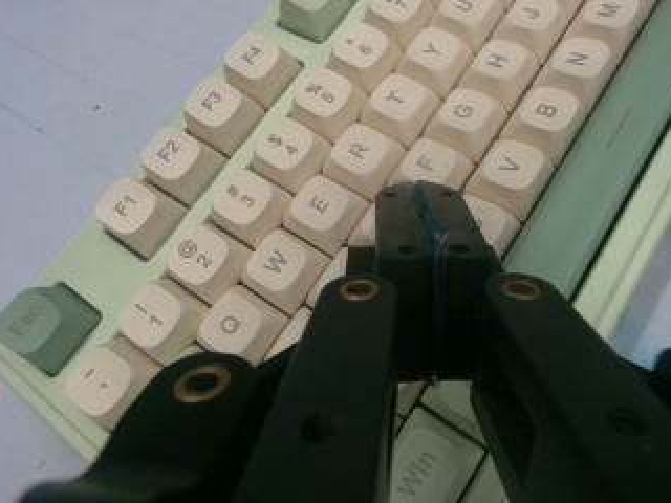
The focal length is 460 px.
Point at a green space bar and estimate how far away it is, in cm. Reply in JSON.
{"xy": [560, 235], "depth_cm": 10.7}
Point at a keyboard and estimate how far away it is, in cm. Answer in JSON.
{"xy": [542, 103], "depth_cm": 11.9}
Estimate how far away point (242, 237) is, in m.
0.121
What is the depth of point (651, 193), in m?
0.114
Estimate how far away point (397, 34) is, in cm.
13.5
